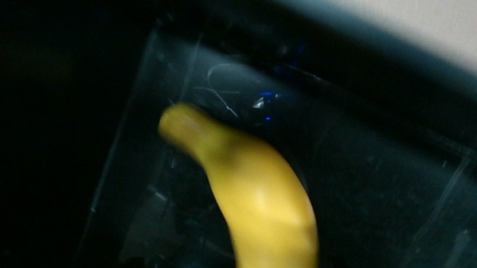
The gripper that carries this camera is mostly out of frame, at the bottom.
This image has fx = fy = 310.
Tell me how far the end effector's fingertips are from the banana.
Around 67 mm
